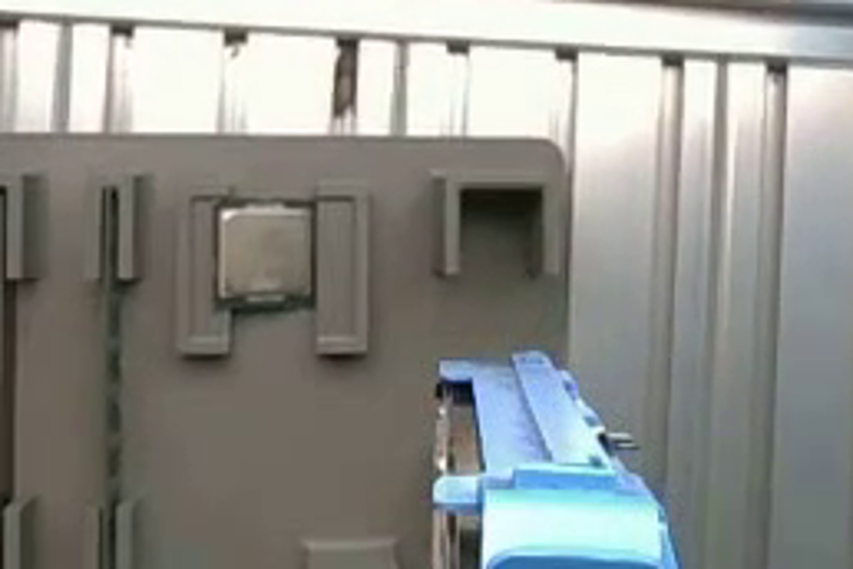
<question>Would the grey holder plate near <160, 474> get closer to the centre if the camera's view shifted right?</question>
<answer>No</answer>
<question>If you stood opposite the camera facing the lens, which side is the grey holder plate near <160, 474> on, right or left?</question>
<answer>Right</answer>
